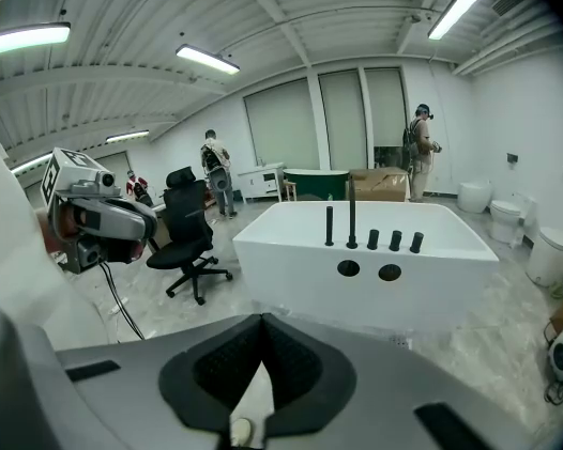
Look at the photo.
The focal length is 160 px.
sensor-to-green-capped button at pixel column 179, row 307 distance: Not in view.
